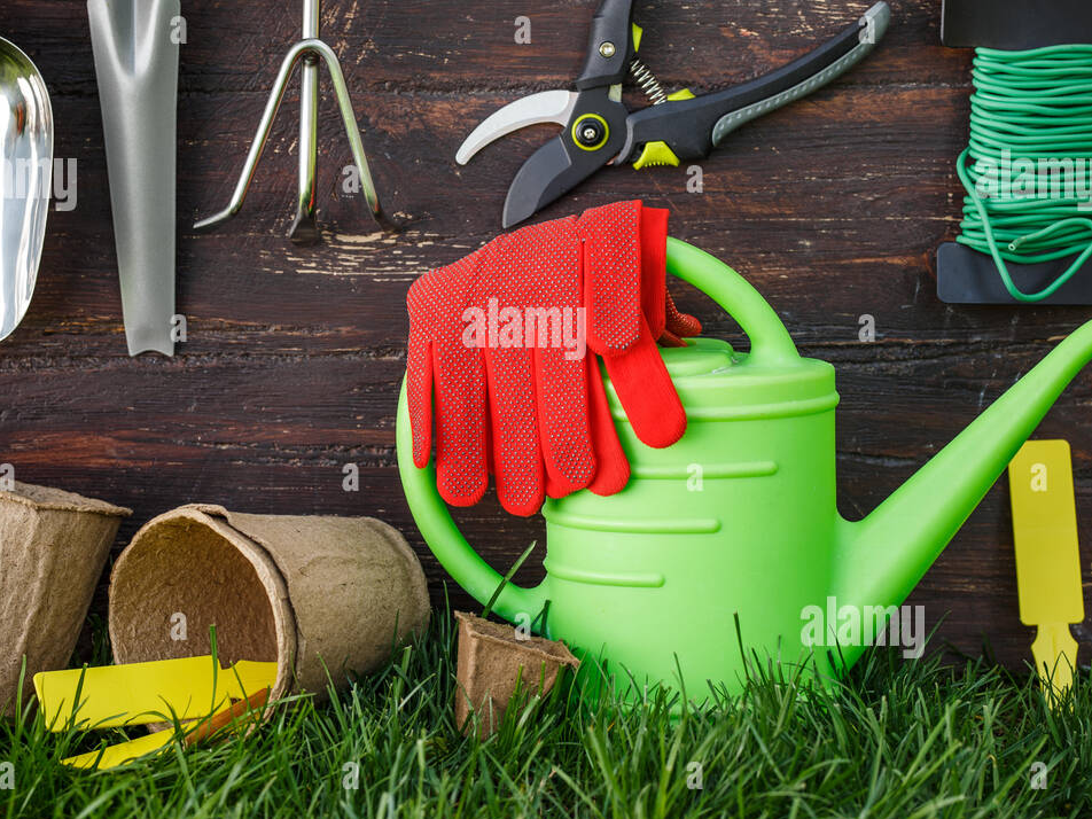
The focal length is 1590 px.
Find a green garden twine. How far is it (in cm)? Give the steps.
Position in the image: (1040, 161)
Edges: (1031, 301), (1050, 47)
Size in the image = √((1050 − 1031)² + (301 − 47)²) = 255 px
Actual size ≈ 13.4 cm
Distance from the camera = focal length × actual size / size in the image = 1590 × 13.4 / 255 = 83.6 cm
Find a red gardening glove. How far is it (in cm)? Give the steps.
Position in the image: (547, 365)
Edges: (443, 496), (657, 210)
Size in the image = √((657 − 443)² + (496 − 210)²) = 357 px
Actual size ≈ 16.6 cm
Distance from the camera = focal length × actual size / size in the image = 1590 × 16.6 / 357 = 73.9 cm
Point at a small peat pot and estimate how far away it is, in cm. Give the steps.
Position in the image: (268, 594)
Edges: (110, 585), (429, 600)
Size in the image = √((429 − 110)² + (600 − 585)²) = 319 px
Actual size ≈ 15.9 cm
Distance from the camera = focal length × actual size / size in the image = 1590 × 15.9 / 319 = 79.3 cm
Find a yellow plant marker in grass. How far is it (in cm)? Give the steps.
Position in the image: (1046, 558)
Edges: (1037, 441), (1055, 701)
Size in the image = √((1055 − 1037)² + (701 − 441)²) = 261 px
Actual size ≈ 14.1 cm
Distance from the camera = focal length × actual size / size in the image = 1590 × 14.1 / 261 = 85.9 cm
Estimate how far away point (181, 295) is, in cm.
87.4
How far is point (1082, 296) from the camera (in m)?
0.853
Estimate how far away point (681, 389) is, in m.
0.727
